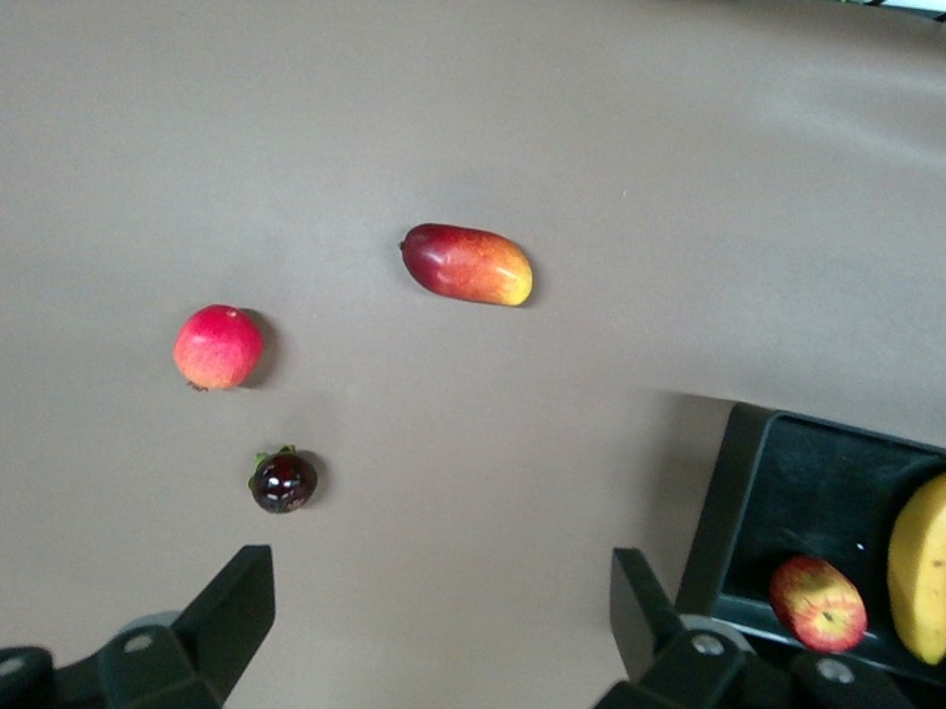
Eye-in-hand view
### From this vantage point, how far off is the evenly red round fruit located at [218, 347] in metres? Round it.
0.52 m

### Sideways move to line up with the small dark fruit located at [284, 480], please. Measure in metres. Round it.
0.17 m left

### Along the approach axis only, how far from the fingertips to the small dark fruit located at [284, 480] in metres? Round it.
0.38 m

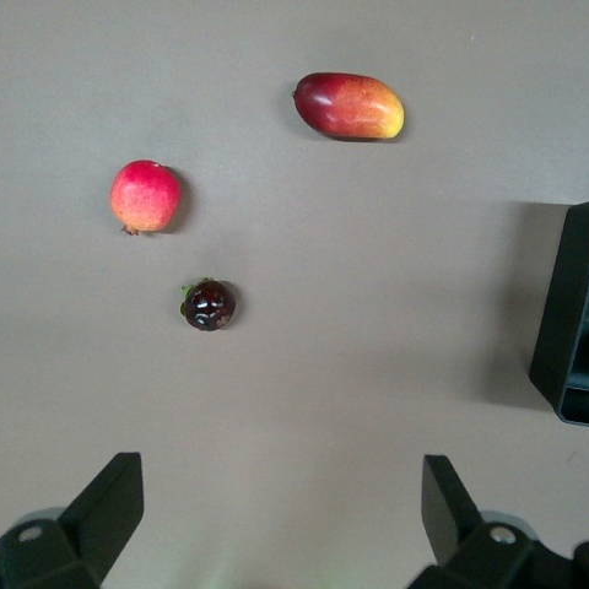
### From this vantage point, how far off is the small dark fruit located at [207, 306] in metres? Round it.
0.55 m

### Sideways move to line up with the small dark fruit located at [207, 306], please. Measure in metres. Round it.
0.11 m left

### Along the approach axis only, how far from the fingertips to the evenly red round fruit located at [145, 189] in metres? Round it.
0.37 m

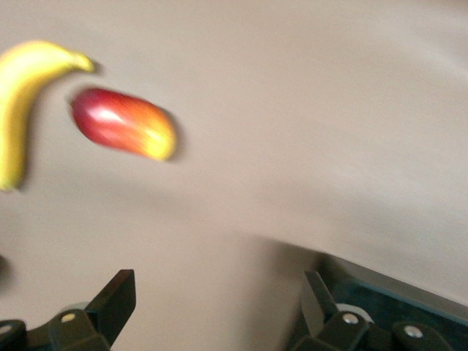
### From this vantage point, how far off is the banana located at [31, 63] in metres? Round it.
0.32 m

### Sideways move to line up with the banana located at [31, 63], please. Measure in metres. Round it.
0.22 m left

